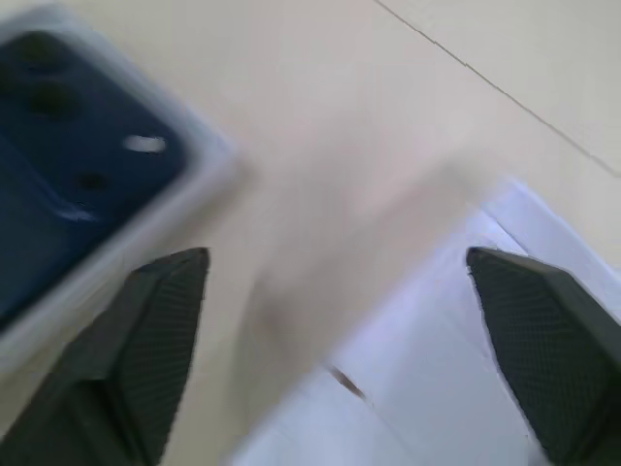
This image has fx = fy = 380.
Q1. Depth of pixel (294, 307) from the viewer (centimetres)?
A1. I'd estimate 12.4 cm.

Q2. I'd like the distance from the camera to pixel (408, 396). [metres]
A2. Close to 0.114 m.

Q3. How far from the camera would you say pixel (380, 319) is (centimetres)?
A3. Roughly 12.5 cm.

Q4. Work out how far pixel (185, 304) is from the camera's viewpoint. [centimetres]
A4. Close to 8.2 cm.

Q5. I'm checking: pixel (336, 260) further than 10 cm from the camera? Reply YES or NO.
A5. YES

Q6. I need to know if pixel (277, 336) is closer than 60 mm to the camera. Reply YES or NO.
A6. NO

